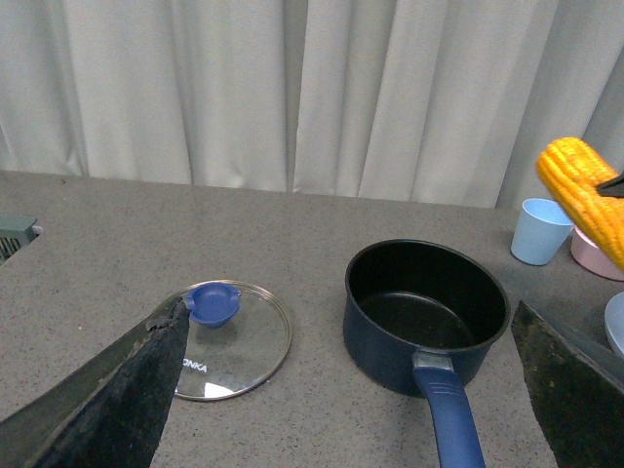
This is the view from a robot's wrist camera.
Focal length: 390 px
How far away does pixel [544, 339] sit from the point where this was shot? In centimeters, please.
8.6 centimeters
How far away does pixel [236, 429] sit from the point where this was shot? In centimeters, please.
34.8 centimeters
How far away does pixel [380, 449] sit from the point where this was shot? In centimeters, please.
34.1 centimeters
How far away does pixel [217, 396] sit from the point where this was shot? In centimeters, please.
37.0 centimeters
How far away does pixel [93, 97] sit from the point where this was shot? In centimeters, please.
65.9 centimeters
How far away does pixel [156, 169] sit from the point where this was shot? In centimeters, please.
73.1 centimeters
